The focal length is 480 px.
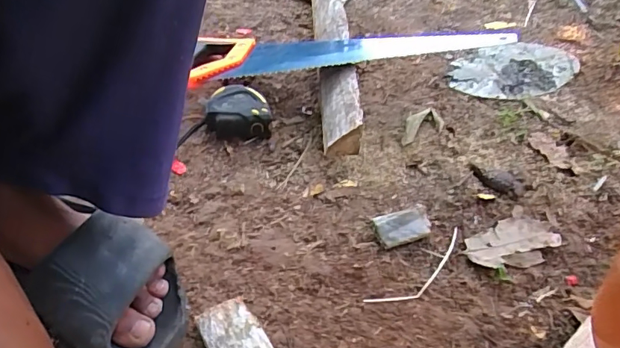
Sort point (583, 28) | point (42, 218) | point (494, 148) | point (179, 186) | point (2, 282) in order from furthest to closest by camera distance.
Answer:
point (583, 28), point (494, 148), point (179, 186), point (42, 218), point (2, 282)

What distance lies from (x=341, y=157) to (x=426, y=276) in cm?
17.6

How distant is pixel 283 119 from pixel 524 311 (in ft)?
1.153

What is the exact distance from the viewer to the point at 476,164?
597 millimetres

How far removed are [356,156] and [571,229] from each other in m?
0.244

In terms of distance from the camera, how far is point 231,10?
80.7cm

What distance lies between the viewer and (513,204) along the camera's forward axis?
0.564 metres

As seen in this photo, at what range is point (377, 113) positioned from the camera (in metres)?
0.647

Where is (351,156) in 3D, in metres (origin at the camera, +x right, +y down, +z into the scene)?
(0.049, -0.021, 0.590)

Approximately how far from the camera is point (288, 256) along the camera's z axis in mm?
482

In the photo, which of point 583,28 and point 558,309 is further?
point 583,28

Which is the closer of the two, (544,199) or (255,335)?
(255,335)

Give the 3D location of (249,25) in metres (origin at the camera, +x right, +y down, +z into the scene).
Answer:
(-0.100, -0.242, 0.777)

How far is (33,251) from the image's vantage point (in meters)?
0.388

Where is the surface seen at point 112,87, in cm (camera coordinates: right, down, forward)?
(-12.9, -5.7, 30.4)

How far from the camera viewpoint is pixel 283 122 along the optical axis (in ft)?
2.073

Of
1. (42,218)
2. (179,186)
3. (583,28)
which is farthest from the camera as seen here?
(583,28)

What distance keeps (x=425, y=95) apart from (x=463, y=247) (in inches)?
9.97

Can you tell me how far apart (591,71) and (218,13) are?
575 mm

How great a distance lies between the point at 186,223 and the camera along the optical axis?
0.508 m

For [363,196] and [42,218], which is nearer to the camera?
[42,218]

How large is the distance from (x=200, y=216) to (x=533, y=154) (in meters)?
0.414

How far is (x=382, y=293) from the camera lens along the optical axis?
1.540ft
